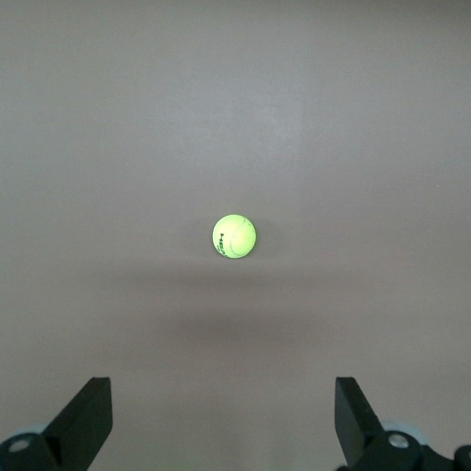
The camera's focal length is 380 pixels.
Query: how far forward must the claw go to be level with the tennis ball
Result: 39.6 cm
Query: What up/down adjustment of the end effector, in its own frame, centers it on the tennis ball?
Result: Up: 3.7 cm
